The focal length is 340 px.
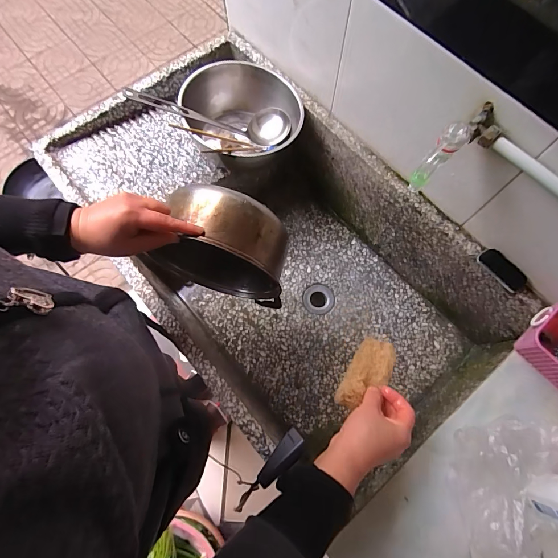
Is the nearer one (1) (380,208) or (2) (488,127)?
(2) (488,127)

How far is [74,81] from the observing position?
1.722 m

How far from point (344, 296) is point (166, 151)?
0.485 metres

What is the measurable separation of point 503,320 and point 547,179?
0.278m

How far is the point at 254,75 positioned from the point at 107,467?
0.718m

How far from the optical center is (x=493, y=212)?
20.69 inches

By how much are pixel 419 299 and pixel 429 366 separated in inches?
5.82

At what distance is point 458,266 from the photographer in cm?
60.8

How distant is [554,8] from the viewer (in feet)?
1.032

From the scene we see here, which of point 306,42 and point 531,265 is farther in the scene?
point 306,42

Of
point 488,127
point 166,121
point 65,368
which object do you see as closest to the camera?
point 65,368

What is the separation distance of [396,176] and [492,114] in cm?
20.2

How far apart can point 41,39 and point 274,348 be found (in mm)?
2244

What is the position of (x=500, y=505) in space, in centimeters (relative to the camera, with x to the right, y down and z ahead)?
(24.6, 25.1, 37.4)

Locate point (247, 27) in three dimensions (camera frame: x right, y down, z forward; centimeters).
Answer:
(-6.4, -52.1, 69.8)

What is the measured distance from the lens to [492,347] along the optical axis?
67.3 cm

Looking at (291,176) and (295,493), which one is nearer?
(295,493)

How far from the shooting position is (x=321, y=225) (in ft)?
2.674

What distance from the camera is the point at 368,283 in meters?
0.770

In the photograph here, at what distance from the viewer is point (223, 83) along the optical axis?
2.179 ft

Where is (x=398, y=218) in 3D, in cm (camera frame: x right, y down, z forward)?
(23.3, -11.7, 65.8)

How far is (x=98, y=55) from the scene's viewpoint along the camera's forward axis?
1761 millimetres

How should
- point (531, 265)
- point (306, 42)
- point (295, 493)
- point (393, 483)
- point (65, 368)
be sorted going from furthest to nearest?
point (306, 42), point (531, 265), point (393, 483), point (295, 493), point (65, 368)
